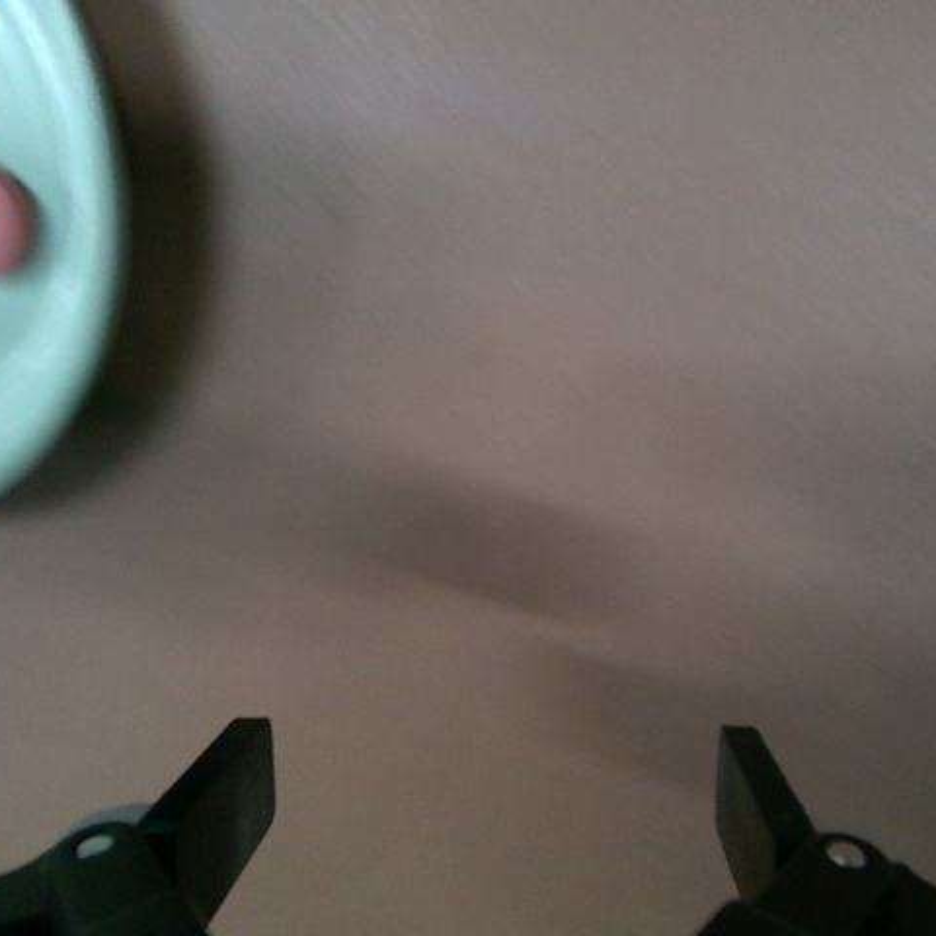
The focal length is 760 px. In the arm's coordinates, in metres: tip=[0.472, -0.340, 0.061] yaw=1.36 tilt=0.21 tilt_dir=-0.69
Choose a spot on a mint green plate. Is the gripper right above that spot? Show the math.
Mint green plate: pixel (6, 77)
Going straight down, the gripper lands at: (531, 620)
Offset right in the picture ~ -0.131 m
Offset up in the picture ~ 0.152 m
Picture right, in the arm's axes = (cos(yaw), sin(yaw)) = (cos(1.36), sin(1.36)) = (0.209, 0.978)
Picture up, in the arm's axes = (-sin(yaw), cos(yaw)) = (-0.978, 0.209)
Move = offset right * picture right + offset up * picture up = -0.131 * (0.209, 0.978) + 0.152 * (-0.978, 0.209) = (-0.176, -0.096) m
Target = tip + move = (0.472, -0.340) + (-0.176, -0.096) = (0.296, -0.436) m
Length of the move = sqrt((-0.176)**2 + (-0.096)**2) = 0.200 m
Lined up (within 0.02 m)? 0.200 >= 0.02, so no
